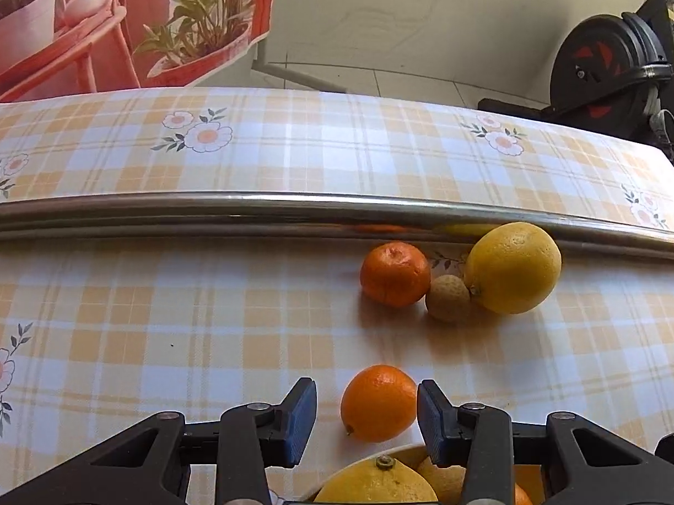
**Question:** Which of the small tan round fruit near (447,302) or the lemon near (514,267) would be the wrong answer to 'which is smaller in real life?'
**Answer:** The lemon.

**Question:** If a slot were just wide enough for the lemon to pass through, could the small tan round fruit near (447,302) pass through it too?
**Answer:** Yes.

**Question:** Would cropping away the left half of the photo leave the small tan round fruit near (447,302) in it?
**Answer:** Yes.

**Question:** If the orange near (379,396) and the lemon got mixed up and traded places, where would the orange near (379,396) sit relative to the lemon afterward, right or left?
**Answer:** Right.

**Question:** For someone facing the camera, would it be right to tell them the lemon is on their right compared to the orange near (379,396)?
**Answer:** No.

